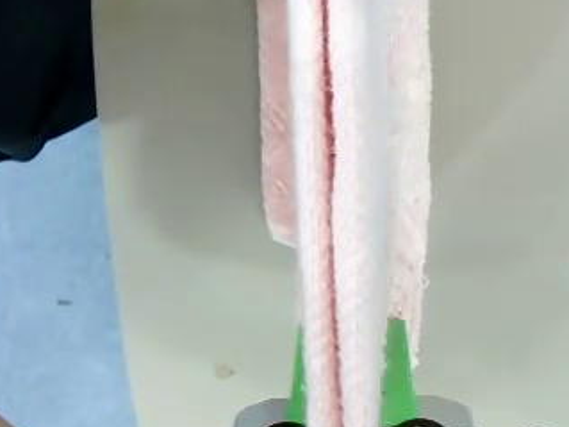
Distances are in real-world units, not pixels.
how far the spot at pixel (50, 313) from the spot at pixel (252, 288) That's roughly 134.7 centimeters.
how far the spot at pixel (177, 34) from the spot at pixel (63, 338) That's roughly 142.8 centimeters.
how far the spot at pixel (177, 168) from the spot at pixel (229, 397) That's roughly 22.2 centimeters.
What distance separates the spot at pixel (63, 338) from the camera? It's 174.5 centimeters away.
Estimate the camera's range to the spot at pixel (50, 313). 173.4 centimeters, roughly.
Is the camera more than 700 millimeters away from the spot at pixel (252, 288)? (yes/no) No
